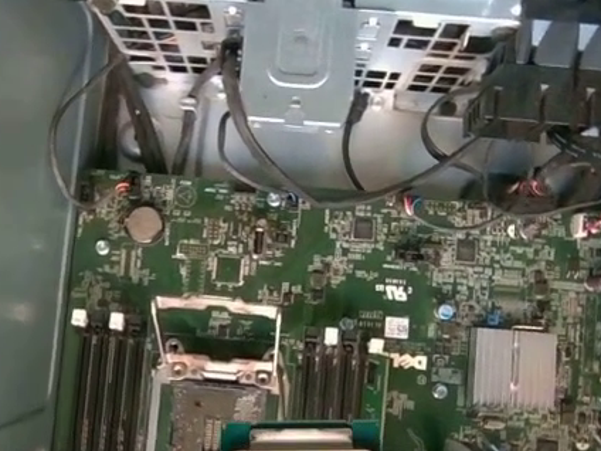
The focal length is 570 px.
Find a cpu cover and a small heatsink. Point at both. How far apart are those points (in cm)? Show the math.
Cpu cover: pixel (213, 332), depth ≈ 31.5 cm
Small heatsink: pixel (515, 369), depth ≈ 30.1 cm
Difference in the image plane ≈ 16.4 cm
Depth difference = 31.5 - 30.1 = 1.4 cm
Distance = sqrt(difference in the image plane^2 + depth difference^2) = sqrt(16.4^2 + 1.4^2) = 16.5 cm
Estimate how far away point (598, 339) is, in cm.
31.1
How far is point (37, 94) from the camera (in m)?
0.266
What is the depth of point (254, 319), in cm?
31.5
